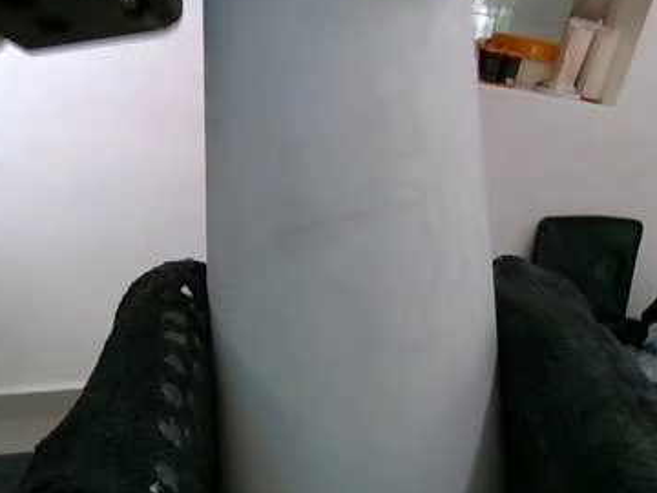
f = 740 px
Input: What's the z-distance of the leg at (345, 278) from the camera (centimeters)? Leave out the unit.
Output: 7.4
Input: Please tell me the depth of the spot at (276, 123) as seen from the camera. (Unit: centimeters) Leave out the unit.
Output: 7.9
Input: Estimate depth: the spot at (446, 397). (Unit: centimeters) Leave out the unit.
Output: 7.2
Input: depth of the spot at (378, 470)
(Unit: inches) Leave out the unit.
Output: 2.7
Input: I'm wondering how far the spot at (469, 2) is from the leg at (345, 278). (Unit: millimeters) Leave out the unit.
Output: 37
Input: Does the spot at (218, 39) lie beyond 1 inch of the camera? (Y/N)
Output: Y
